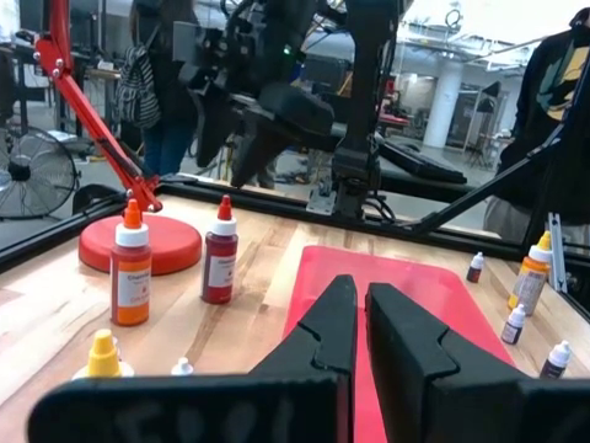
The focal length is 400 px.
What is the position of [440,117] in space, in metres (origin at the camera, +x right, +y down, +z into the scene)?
(1.682, -1.197, 4.457)

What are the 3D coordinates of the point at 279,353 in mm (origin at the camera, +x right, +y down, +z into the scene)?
(-2, 21, 63)

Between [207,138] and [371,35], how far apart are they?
34.9 centimetres

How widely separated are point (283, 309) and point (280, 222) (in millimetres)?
301

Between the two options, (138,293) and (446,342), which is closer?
(446,342)

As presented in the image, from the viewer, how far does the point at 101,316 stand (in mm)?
402

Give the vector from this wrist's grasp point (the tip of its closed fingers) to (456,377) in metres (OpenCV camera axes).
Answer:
(0.003, 0.002, -0.053)

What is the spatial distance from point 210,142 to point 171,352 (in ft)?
0.694

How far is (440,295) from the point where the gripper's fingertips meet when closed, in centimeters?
39.1

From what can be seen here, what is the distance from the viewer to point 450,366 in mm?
58

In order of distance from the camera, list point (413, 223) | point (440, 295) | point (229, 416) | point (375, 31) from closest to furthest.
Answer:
point (229, 416) < point (440, 295) < point (375, 31) < point (413, 223)

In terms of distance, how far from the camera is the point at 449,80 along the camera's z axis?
4301mm

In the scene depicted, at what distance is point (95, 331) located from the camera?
1.248 ft

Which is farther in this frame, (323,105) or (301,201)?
(301,201)

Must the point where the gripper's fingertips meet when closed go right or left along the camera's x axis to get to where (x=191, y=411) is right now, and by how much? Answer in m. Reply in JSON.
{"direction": "left", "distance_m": 0.029}

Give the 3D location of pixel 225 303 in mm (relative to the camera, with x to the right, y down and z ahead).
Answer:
(-76, 92, 453)

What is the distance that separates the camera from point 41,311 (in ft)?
1.304

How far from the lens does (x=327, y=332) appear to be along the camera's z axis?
0.228 feet

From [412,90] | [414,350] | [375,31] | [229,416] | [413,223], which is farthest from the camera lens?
[412,90]

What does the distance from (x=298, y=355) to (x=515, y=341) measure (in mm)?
493

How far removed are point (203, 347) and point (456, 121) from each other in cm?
468.8

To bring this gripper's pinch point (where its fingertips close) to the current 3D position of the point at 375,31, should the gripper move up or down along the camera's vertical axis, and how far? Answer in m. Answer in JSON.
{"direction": "up", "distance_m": 0.315}

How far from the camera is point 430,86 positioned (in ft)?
14.415

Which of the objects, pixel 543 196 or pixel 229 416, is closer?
pixel 229 416

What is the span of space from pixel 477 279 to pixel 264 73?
18.50 inches

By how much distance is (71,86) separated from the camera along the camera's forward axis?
19.33 inches

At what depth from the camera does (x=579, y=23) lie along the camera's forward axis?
1038 mm
